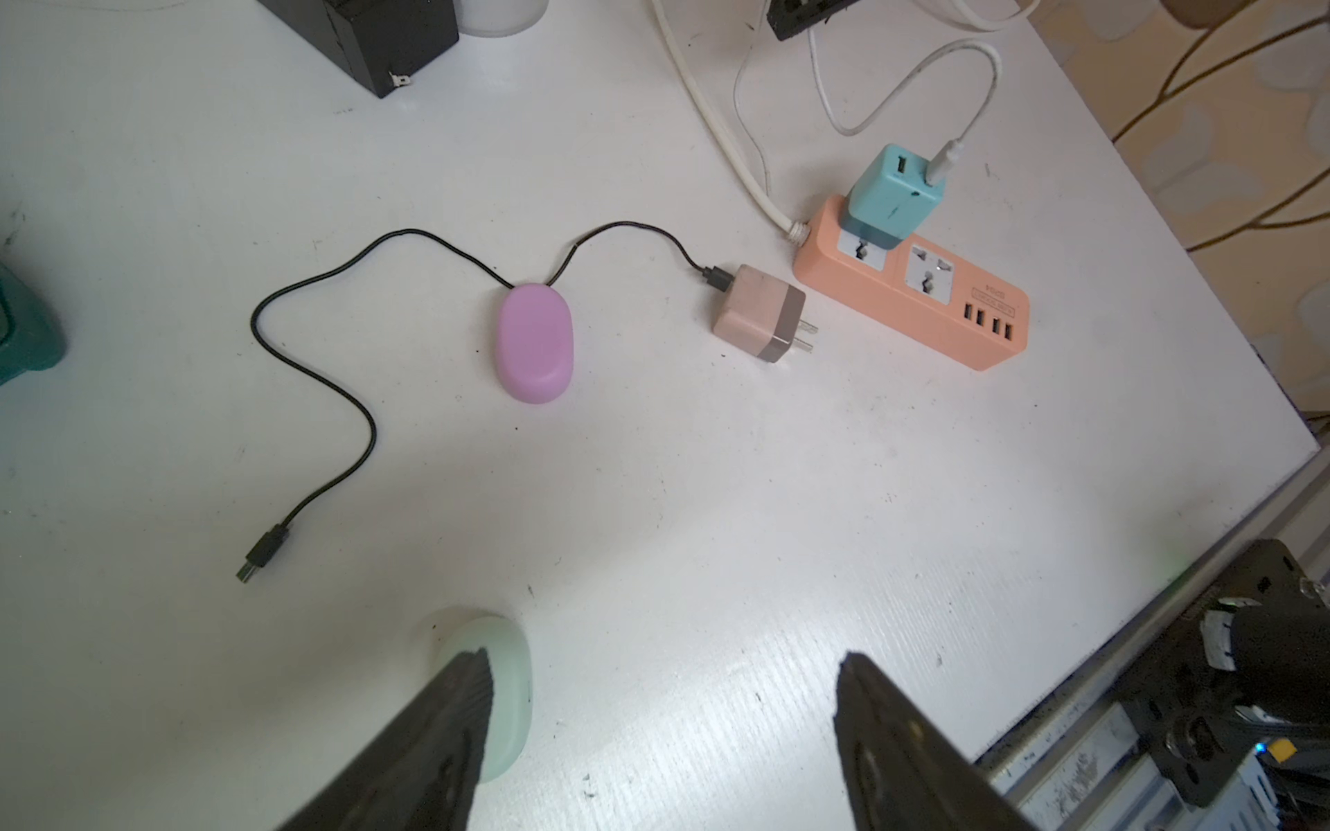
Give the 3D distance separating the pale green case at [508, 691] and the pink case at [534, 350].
153 mm
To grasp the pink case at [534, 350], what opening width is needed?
39 mm
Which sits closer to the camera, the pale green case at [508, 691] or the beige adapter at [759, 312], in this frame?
the pale green case
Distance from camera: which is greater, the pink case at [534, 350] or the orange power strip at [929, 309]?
the orange power strip
